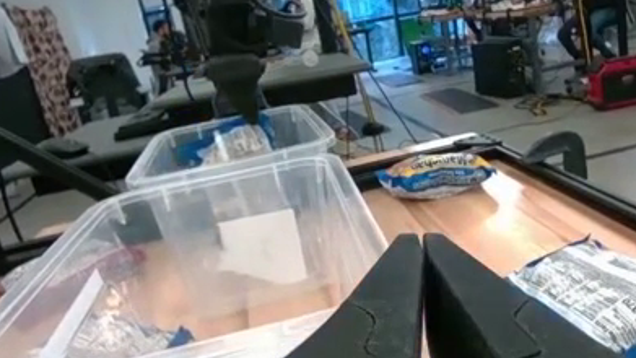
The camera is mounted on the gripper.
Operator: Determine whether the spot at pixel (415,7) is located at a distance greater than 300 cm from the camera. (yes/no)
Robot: Yes
